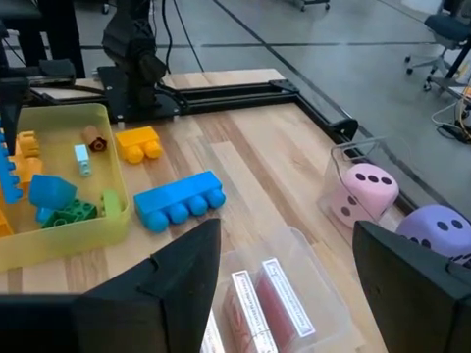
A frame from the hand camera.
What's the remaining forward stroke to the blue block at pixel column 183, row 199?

32.9 centimeters

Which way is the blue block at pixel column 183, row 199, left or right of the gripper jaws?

Left

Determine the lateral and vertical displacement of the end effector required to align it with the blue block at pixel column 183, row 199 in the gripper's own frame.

Left 12.0 centimeters, then down 13.7 centimeters

